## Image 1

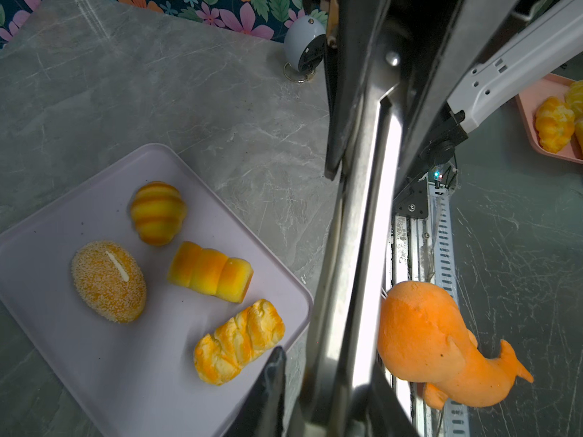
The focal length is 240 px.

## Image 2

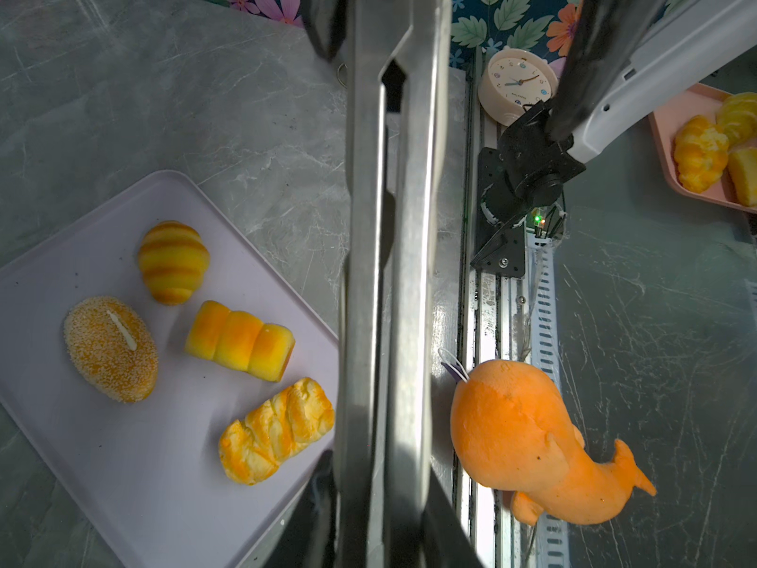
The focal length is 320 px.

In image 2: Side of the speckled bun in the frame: left.
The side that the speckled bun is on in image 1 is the left.
